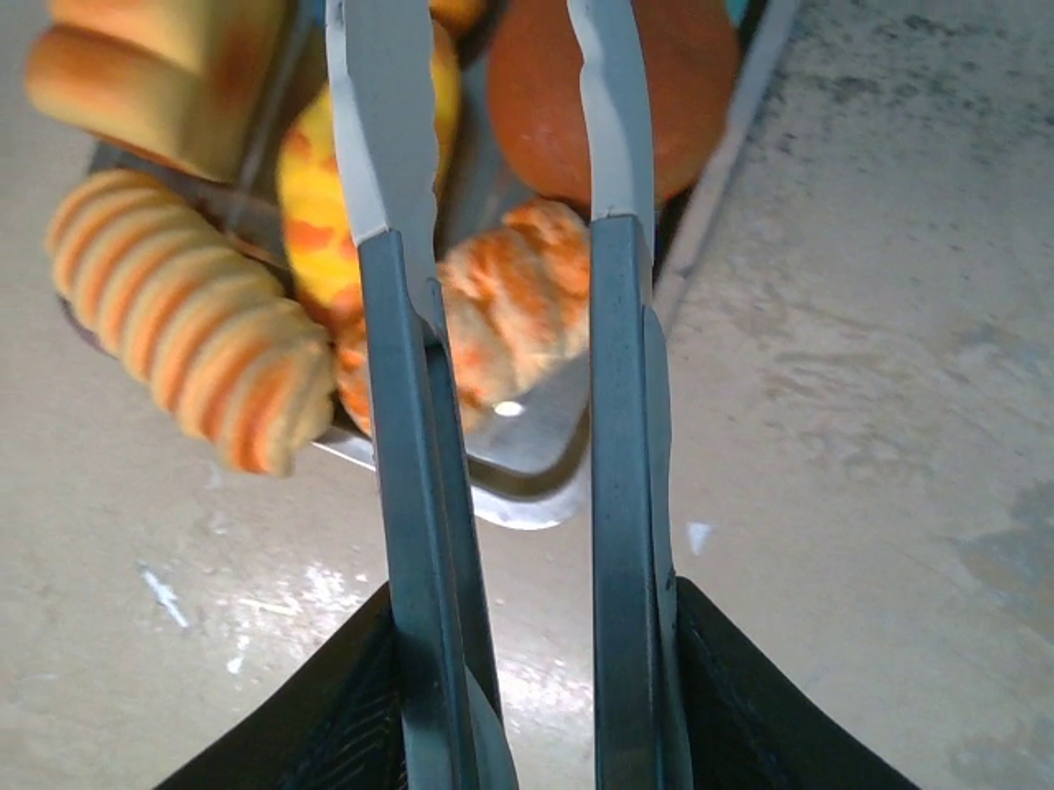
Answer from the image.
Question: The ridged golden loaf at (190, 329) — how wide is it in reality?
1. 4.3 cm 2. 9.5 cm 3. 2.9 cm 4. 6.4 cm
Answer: 4. 6.4 cm

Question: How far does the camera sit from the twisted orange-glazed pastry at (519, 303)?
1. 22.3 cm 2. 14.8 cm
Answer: 1. 22.3 cm

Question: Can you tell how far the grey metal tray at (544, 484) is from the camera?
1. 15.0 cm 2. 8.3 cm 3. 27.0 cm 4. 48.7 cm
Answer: 3. 27.0 cm

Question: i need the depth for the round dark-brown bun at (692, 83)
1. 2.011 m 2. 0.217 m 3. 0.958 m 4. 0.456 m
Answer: 2. 0.217 m

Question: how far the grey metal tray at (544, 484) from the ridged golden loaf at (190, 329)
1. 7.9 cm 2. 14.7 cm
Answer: 2. 14.7 cm

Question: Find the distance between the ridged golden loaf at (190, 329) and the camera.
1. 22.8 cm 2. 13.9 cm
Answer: 1. 22.8 cm

